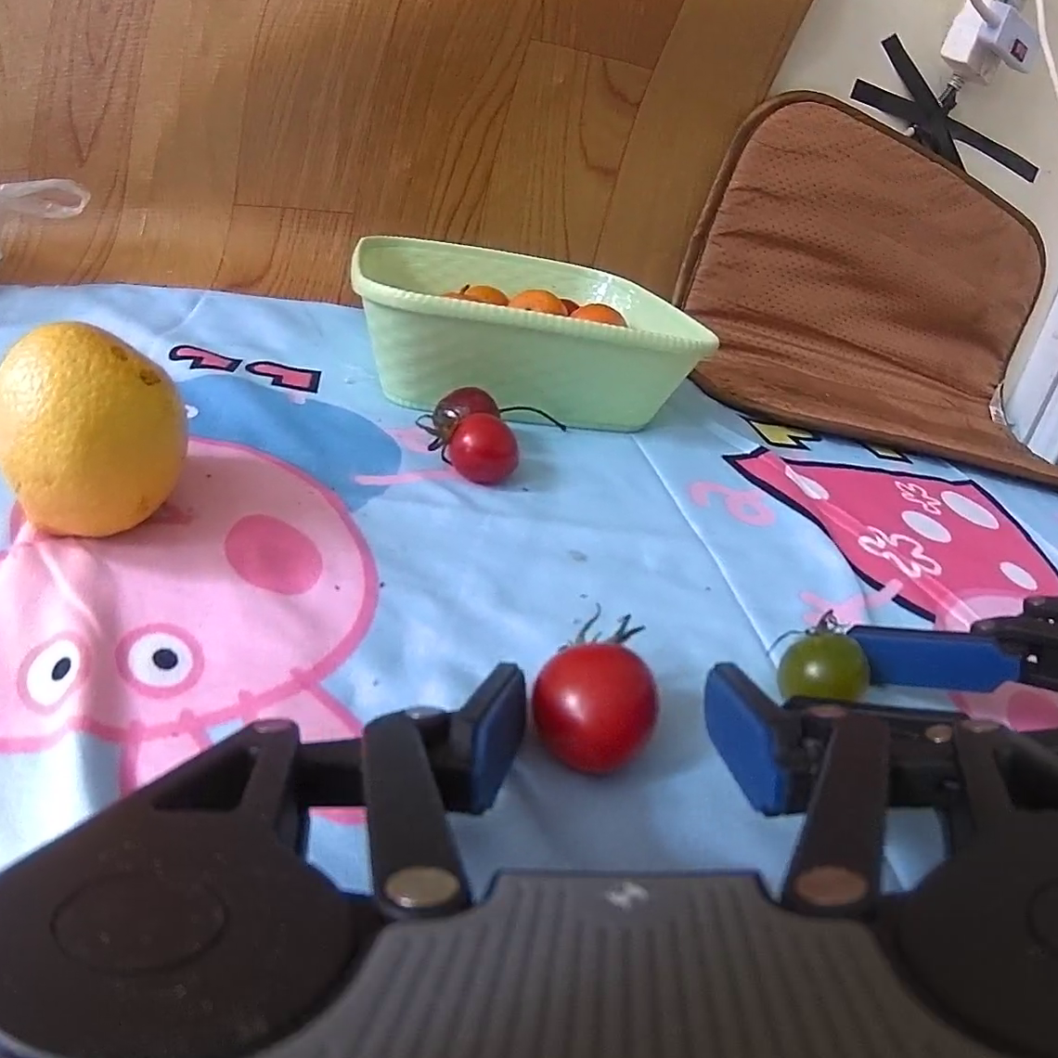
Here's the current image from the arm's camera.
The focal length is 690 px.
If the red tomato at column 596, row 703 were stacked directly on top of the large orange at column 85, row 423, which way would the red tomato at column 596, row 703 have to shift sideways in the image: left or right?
left

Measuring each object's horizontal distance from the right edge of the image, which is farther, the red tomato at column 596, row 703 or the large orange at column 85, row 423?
the large orange

